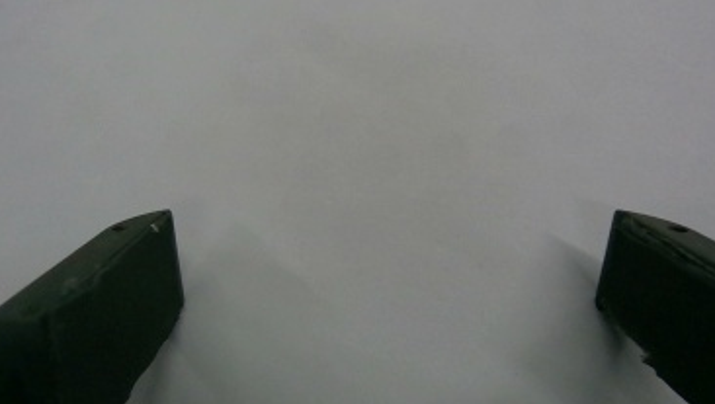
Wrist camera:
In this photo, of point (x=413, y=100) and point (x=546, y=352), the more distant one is point (x=413, y=100).
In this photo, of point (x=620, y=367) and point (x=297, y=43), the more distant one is point (x=297, y=43).
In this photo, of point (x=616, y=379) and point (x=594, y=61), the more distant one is point (x=594, y=61).
